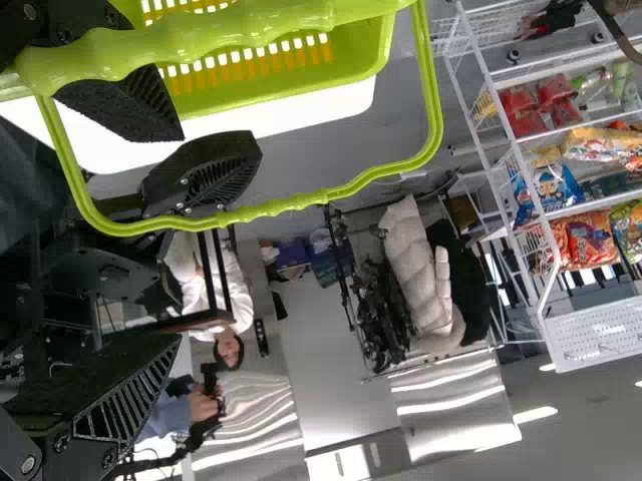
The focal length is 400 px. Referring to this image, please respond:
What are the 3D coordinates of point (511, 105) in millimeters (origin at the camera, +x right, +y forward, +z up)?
(747, 1532, 514)

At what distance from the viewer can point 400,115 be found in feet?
7.88

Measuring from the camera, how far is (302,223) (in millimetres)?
3859

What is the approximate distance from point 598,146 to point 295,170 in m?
1.84

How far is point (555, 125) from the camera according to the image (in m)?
1.51

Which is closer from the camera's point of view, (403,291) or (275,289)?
(403,291)

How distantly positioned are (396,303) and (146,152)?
282.4cm

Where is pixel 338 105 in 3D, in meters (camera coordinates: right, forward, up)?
(0.037, 0.784, 0.261)

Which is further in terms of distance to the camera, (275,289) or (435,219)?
(275,289)

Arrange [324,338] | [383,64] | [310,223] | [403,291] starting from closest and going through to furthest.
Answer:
1. [383,64]
2. [403,291]
3. [310,223]
4. [324,338]

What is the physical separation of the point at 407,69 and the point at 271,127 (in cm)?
142.8

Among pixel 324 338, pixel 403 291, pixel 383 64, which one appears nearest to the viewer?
pixel 383 64

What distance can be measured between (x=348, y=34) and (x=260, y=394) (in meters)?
3.72

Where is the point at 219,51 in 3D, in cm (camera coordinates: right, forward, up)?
(-9.8, 38.0, 18.0)

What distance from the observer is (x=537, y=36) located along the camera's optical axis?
1624mm

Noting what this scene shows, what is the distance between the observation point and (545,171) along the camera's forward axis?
4.750 feet

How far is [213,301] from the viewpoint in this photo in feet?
5.74

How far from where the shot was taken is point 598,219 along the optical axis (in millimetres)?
1443

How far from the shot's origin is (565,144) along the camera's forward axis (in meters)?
1.42

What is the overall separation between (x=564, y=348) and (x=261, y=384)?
2844mm

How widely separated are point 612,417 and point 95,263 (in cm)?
559.5

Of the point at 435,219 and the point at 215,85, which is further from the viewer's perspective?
the point at 435,219

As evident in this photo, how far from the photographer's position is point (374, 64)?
1.163 ft
